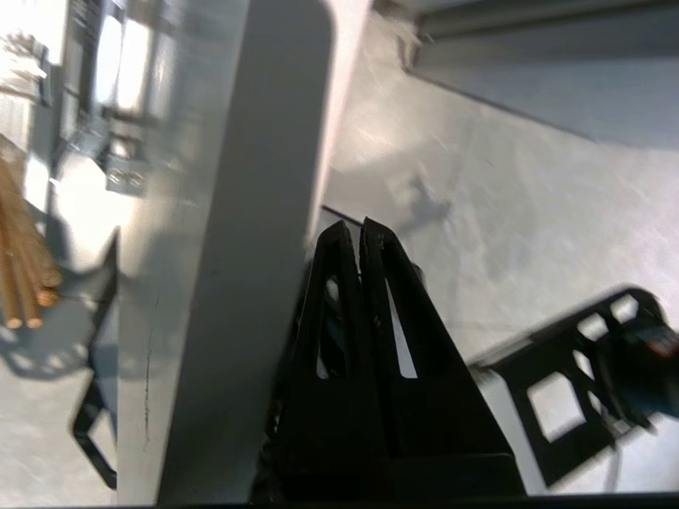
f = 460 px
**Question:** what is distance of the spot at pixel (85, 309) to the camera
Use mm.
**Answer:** Around 801 mm.

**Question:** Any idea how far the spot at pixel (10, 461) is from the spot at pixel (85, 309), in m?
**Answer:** It's about 0.333 m.

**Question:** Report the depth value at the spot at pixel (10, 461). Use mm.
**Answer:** Approximately 824 mm.

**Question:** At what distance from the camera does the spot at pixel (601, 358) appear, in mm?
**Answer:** About 464 mm.

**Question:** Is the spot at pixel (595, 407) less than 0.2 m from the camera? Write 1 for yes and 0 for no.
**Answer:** 0

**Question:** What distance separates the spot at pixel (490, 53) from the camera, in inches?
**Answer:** 26.5 in.

